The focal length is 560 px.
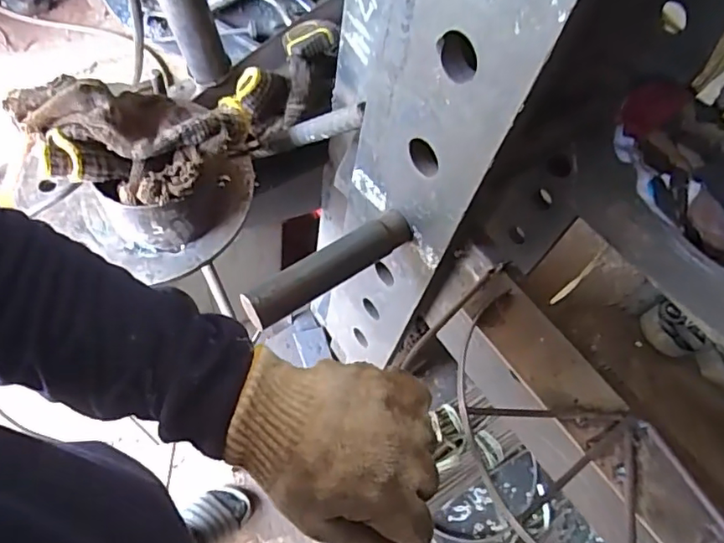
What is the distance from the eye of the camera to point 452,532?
0.87m

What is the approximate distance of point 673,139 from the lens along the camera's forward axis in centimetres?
51.1

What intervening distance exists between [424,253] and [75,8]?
199.4 cm

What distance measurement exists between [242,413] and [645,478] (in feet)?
0.88

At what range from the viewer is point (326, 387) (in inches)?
12.76

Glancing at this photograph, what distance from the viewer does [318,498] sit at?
299 millimetres

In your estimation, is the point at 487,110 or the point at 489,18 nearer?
the point at 489,18

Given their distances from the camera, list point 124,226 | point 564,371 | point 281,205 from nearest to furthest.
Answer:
1. point 564,371
2. point 124,226
3. point 281,205

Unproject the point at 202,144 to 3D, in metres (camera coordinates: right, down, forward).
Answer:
(-0.147, -0.116, 0.501)

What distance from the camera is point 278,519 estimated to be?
120.2 cm

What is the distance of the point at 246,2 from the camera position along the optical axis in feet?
2.61

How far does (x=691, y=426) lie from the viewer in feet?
4.87

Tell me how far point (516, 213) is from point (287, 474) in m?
0.63

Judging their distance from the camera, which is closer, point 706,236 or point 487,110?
point 487,110

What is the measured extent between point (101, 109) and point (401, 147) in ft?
0.84

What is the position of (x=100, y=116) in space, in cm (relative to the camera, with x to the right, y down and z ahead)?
(-22.3, -13.2, 46.0)

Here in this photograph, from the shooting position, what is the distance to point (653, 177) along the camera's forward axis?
477mm

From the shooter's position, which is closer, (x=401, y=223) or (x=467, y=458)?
(x=401, y=223)

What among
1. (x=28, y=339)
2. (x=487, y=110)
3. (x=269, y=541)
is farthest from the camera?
(x=269, y=541)

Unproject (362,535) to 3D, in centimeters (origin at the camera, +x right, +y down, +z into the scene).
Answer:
(0.0, 14.9, 31.5)

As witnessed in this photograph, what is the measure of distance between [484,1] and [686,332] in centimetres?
139.5

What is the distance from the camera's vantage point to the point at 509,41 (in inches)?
12.11
